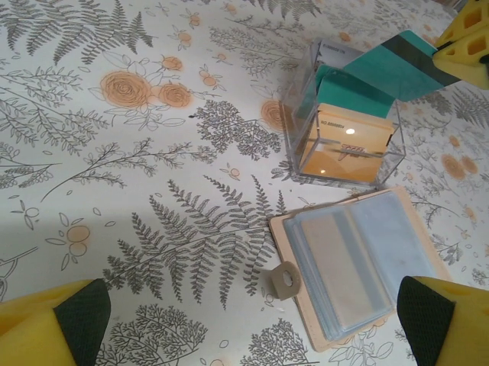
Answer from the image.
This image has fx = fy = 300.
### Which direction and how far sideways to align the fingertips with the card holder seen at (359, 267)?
Just about 9.2 cm right.

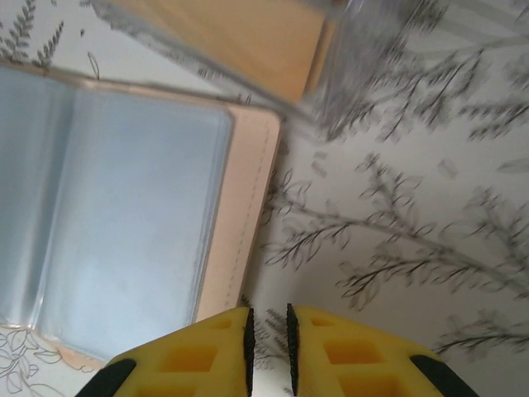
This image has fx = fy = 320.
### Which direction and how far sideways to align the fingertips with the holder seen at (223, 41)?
Just about 1.4 cm left.

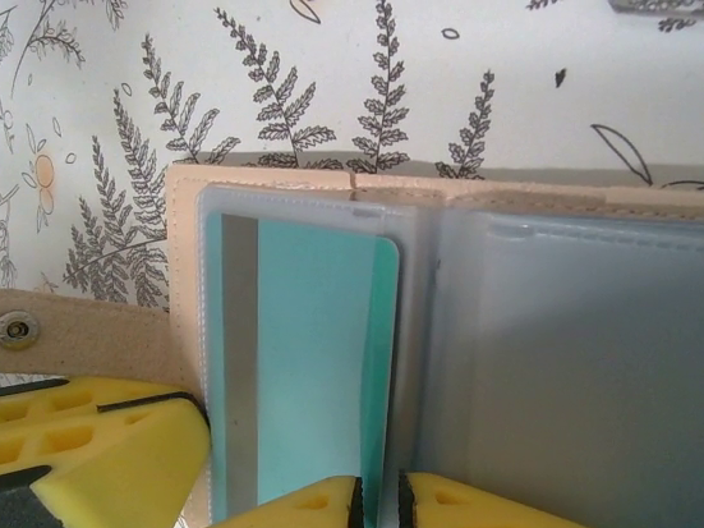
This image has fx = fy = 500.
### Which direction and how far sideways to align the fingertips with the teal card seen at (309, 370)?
Just about 1.5 cm left.

